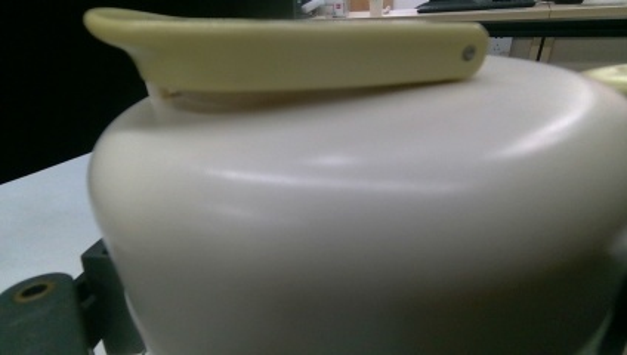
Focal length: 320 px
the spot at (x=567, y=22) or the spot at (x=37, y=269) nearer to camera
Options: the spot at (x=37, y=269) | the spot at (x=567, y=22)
the spot at (x=37, y=269)
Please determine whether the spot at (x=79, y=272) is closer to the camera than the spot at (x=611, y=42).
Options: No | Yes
Yes
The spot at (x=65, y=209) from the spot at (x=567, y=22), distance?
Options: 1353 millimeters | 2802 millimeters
1353 millimeters
